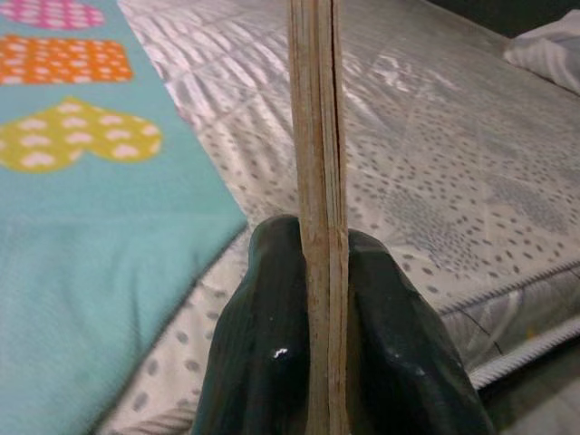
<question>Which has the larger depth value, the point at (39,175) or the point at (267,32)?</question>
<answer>point at (267,32)</answer>
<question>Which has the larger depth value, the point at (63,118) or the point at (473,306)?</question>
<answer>point at (63,118)</answer>
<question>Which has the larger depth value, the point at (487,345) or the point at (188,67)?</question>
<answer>point at (188,67)</answer>
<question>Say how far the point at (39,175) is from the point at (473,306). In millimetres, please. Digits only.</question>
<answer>332</answer>
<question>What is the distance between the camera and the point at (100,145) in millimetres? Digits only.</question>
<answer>309</answer>
